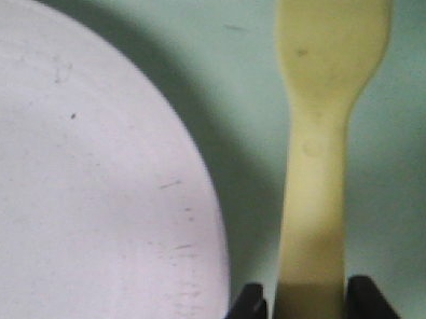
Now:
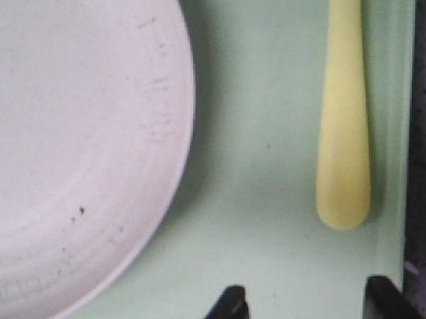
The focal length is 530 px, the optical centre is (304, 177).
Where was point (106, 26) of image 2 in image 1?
[125, 187]
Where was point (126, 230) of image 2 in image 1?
out of view
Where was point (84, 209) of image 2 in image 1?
out of view
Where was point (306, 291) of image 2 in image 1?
out of view
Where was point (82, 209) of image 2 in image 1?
out of view
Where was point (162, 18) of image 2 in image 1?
[189, 185]
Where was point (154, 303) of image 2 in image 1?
out of view
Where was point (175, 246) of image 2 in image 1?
out of view
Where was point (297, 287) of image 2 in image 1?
out of view
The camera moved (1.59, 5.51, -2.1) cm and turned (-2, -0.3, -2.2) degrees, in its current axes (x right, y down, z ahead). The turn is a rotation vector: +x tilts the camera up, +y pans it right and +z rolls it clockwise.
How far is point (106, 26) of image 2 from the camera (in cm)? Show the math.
Same point in image 1: (125, 187)
Lens distortion: small
With the camera's turn undone = (125, 187) rotated by (2, 0.3, 2.2) degrees = (128, 162)
Parallax in y = 162 - 26 = 136 px
Pixels from centre = 162 - 177 = -15 px
Depth = (focal length * move down - pixels from centre * move ahead) / parallax = (530 * 5.51 - (-15) * (-2.1)) / 136 = (2920.3 - 31.5) / 136 = 2888.8 / 136 = 21.2 cm
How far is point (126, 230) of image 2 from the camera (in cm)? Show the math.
Same point in image 1: out of view, so can't triangulate
Depth by eye: about 20.8 cm
